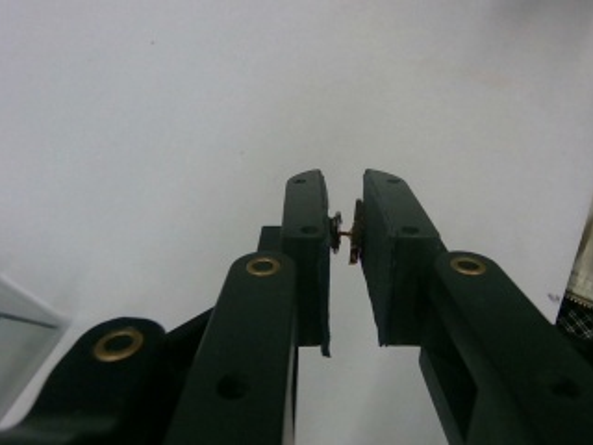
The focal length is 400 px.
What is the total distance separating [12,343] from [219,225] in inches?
3.49

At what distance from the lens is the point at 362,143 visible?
0.657ft

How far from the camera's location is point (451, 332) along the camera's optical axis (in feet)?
0.225

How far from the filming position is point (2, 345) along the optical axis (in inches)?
5.58

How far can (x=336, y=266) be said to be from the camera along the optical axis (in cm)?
17.6

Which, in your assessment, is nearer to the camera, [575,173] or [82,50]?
[575,173]

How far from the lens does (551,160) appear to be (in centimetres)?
18.9

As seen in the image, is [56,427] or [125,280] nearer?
[56,427]

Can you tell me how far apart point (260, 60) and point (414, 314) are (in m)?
0.184

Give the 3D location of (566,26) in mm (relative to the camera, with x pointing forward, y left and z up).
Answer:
(220, -154, 111)

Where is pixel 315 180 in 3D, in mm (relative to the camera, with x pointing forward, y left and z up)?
(113, -6, 12)

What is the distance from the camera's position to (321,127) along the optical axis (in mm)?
205

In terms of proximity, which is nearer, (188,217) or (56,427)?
(56,427)

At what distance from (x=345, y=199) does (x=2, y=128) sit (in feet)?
0.612

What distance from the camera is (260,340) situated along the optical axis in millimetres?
61

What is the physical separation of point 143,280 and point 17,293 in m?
0.057

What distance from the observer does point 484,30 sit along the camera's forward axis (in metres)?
0.223

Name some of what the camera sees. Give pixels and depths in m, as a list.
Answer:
- white table [152,102]: 0.219 m
